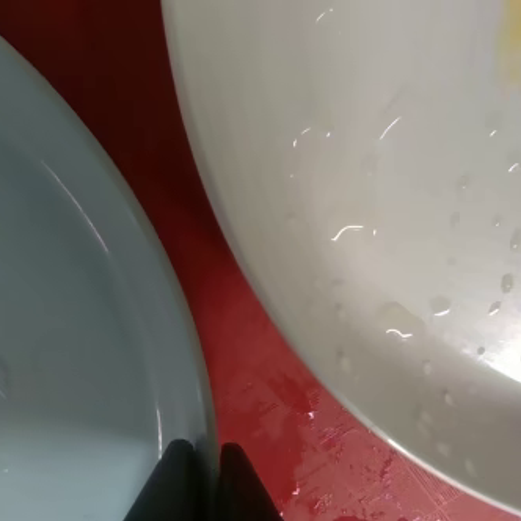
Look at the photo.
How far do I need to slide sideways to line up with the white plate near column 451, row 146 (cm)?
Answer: 4.3 cm to the right
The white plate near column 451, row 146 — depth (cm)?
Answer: 8.7 cm
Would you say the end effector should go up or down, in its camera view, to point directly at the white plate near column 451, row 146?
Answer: up
